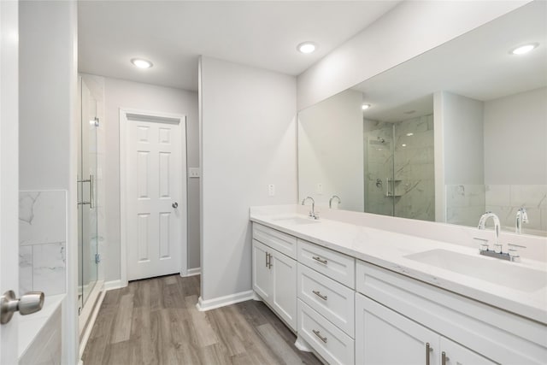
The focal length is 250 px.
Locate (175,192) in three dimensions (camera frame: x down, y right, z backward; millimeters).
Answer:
(128, -1226, -3168)

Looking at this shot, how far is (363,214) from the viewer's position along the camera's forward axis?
2.05 m

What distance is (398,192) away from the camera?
1.81m

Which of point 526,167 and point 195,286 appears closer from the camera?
point 526,167

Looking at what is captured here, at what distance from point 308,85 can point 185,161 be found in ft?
5.63

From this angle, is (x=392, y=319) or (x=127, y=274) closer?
(x=392, y=319)

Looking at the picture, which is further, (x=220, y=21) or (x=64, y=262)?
(x=220, y=21)

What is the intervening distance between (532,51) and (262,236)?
2.05m

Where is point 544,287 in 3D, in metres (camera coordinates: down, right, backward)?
(0.39, 1.01, -0.94)

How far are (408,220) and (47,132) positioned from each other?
2.20 m

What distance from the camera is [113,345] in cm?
182

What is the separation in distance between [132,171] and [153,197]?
0.38 m

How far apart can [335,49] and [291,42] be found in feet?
1.35

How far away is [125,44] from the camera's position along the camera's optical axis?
213 cm

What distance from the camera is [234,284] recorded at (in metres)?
2.48

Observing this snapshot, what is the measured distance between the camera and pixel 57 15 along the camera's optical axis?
1.34 m

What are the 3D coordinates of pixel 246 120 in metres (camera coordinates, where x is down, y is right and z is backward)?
(-0.62, -0.27, -2.52)

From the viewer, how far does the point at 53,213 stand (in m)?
1.34

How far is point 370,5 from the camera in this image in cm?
170

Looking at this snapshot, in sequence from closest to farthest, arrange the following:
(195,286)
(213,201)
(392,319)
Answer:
1. (392,319)
2. (213,201)
3. (195,286)

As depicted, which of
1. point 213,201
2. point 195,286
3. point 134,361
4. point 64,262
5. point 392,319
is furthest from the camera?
point 195,286

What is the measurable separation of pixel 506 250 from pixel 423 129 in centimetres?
81

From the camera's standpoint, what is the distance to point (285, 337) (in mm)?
1896
